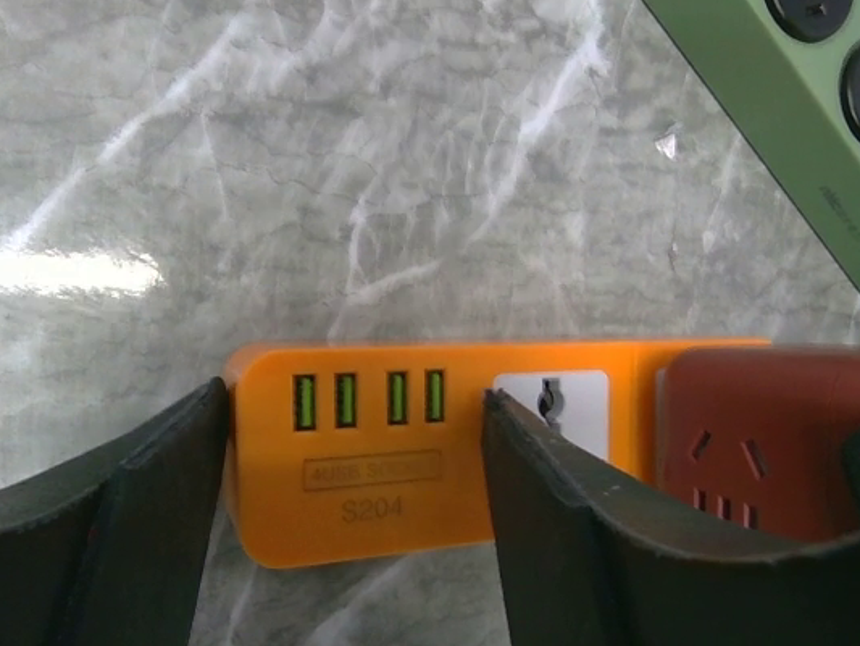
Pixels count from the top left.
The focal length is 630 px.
Prompt: Closer to the jaws, the green power strip at (780, 20) or is it the orange power strip at (354, 464)?
Options: the orange power strip | the green power strip
Response: the orange power strip

